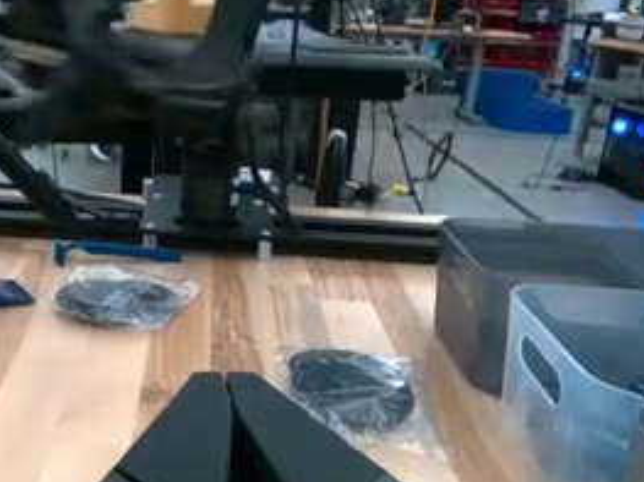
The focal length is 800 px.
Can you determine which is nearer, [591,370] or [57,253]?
[591,370]

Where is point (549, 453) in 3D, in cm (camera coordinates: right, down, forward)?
(11.6, 11.2, 44.5)

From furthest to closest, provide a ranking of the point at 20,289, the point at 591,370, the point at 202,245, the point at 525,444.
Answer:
the point at 202,245 → the point at 20,289 → the point at 591,370 → the point at 525,444

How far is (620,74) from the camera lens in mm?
5006

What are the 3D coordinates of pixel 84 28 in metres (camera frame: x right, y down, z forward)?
(-0.145, -0.131, 0.470)

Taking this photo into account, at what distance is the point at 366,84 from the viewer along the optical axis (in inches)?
49.50

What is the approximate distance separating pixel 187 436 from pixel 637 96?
5.092 meters

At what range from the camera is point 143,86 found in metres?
0.491

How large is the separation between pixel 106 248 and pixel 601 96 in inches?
179.77

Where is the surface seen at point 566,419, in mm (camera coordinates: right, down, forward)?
(116, 89, 419)

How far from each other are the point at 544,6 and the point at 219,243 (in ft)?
15.327

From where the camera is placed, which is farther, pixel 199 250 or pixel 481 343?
pixel 199 250

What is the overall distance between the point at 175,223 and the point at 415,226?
253 mm

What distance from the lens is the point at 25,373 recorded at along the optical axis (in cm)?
48.3

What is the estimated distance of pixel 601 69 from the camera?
5.008m

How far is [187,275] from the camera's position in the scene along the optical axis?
0.693 meters

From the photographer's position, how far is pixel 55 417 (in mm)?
438

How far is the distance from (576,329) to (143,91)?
0.997ft

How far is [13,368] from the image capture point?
19.20 inches

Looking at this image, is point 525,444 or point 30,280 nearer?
point 525,444

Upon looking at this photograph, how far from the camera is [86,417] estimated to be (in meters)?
0.444

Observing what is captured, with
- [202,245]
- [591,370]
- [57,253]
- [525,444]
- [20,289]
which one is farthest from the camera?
[202,245]

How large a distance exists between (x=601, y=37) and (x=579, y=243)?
15.354 feet
